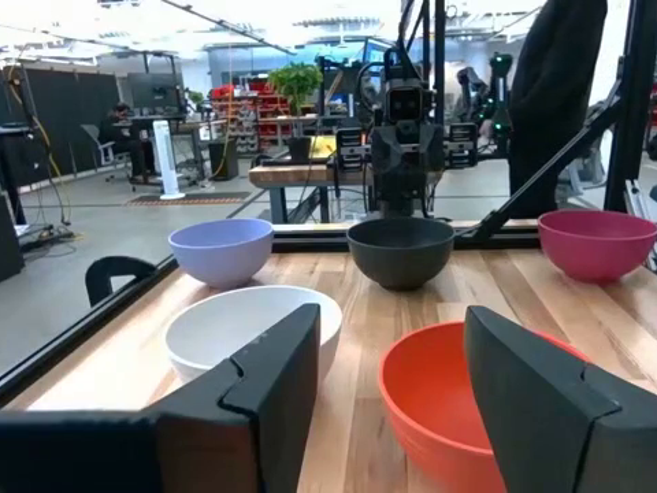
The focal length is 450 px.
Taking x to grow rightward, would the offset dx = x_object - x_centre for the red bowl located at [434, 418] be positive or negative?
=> positive
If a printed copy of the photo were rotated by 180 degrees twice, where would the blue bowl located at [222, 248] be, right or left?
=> left
